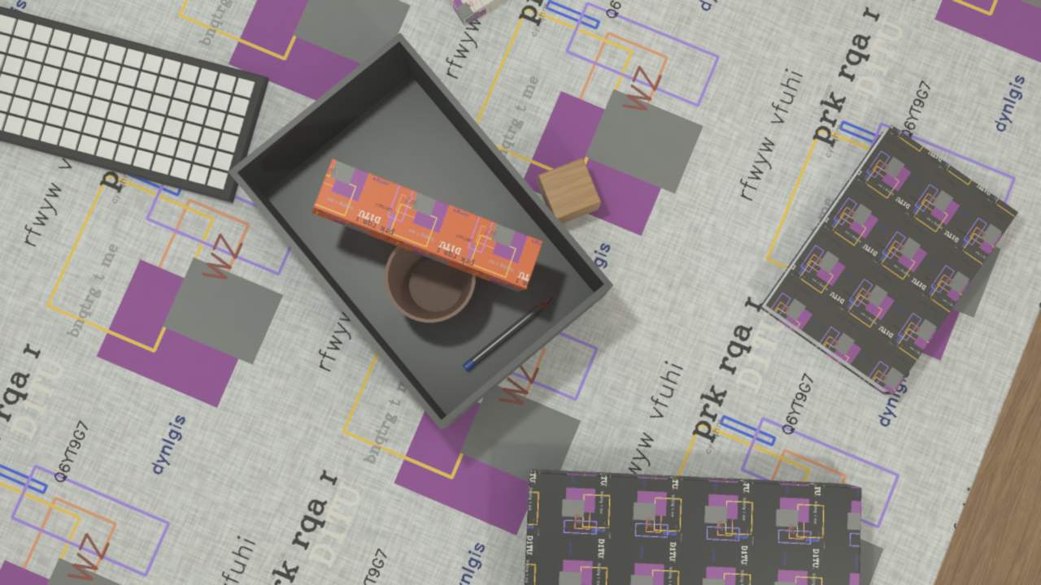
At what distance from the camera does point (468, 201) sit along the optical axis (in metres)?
1.220

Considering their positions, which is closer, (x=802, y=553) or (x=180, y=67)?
(x=802, y=553)

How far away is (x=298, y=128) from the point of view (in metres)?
1.121

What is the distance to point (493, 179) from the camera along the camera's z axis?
1.222 metres

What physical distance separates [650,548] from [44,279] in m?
0.647

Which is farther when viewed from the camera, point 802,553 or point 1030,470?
point 1030,470

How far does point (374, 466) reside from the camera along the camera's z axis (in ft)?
3.937

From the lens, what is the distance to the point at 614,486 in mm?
1143

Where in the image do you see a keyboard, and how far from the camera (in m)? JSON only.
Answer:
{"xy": [125, 105], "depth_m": 1.216}

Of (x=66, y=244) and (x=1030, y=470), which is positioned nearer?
(x=66, y=244)

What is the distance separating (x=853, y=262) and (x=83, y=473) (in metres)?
0.776

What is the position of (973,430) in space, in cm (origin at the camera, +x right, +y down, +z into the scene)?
(44.4, 13.5, 120.4)

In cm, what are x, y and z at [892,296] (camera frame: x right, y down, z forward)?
(35.8, 0.4, 118.2)

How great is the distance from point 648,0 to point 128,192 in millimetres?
555

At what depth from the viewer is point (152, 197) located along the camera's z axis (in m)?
1.223

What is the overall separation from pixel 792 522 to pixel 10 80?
87.1 centimetres

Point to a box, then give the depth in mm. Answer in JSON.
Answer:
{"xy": [427, 226], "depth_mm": 1084}

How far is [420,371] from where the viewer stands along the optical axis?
3.954ft

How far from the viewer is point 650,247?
121.9 centimetres
